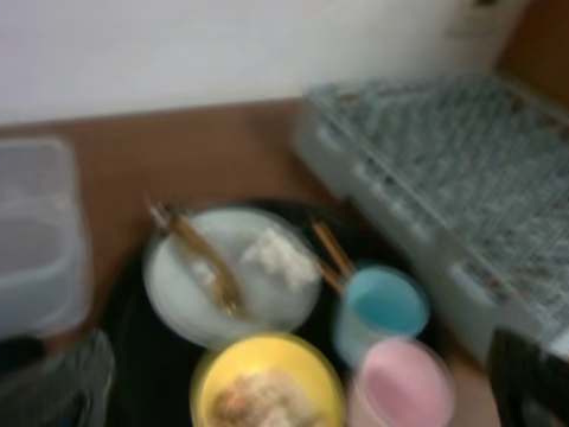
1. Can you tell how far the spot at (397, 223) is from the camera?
approx. 499 millimeters
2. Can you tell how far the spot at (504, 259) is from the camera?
approx. 526 millimeters
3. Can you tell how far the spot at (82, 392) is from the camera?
approx. 84 millimeters
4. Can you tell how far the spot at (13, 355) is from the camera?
approx. 330 millimeters
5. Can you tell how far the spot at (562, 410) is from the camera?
approx. 67 millimeters
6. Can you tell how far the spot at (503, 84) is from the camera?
approx. 791 millimeters
